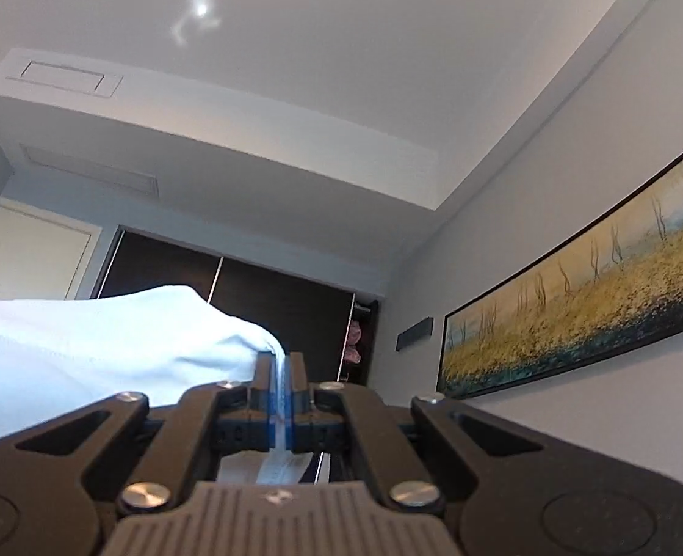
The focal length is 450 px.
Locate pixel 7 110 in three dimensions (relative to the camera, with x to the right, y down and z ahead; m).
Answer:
(-1.924, -0.966, 2.010)

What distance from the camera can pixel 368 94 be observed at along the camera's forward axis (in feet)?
6.26

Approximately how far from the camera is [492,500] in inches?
2.25

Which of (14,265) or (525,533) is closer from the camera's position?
(525,533)

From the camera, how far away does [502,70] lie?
164.8 cm

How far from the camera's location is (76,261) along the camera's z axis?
2.86 meters

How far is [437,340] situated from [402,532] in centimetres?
215.2

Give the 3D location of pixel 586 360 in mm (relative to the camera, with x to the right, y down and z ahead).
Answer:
(693, 234, 1143)

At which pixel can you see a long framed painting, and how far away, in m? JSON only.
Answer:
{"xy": [607, 270], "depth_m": 1.142}

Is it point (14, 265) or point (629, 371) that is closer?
point (629, 371)

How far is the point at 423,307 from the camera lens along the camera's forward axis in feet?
7.97

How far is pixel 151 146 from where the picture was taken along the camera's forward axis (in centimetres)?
222.2

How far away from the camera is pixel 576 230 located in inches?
52.46

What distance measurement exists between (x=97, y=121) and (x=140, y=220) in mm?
1007

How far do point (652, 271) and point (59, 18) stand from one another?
96.56 inches

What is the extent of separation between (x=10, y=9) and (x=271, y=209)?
1849 millimetres

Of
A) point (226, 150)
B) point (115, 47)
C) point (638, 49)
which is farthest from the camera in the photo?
point (226, 150)

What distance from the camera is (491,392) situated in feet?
5.18
